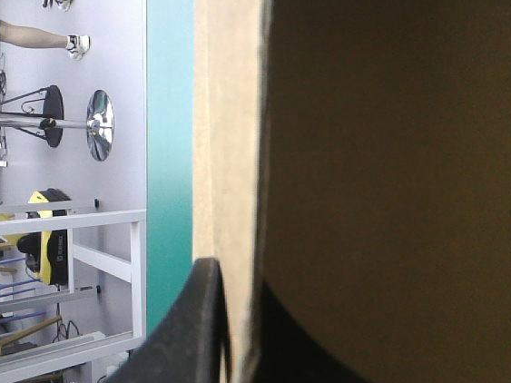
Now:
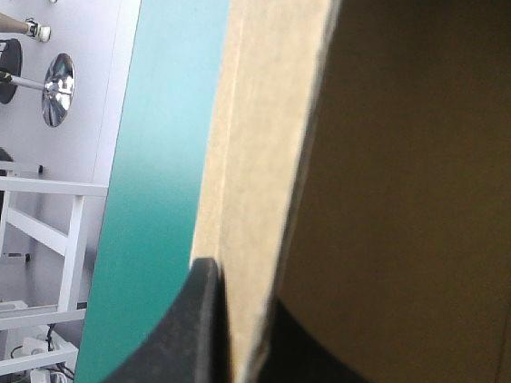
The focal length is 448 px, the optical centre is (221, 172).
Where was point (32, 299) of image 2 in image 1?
[108, 329]
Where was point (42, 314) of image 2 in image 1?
[119, 342]
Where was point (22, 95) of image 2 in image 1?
[68, 137]
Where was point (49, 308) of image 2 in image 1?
[125, 335]
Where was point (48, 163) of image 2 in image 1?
[102, 196]
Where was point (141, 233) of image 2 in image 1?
[180, 249]
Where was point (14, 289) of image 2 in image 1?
[91, 322]
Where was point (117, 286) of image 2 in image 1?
[168, 304]
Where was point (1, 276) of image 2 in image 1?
[77, 310]
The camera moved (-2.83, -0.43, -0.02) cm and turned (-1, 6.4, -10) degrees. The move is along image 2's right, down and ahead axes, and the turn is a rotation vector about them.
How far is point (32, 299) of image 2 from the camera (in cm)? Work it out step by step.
Match in image 1: (108, 329)
Lens distortion: small
Corrected for the turn = (108, 329) rotated by (1, -6.4, 10) degrees = (28, 299)
Shift in x = 28 - 32 = -4 px, too small to triangulate
Estimated depth ≈ 312.7 cm
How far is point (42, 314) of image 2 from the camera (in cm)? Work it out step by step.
Match in image 1: (119, 342)
Lens distortion: small
Corrected for the turn = (119, 342) rotated by (1, -6.4, 10) degrees = (37, 314)
Shift in x = 37 - 42 = -5 px, too small to triangulate
Estimated depth ≈ 238.7 cm
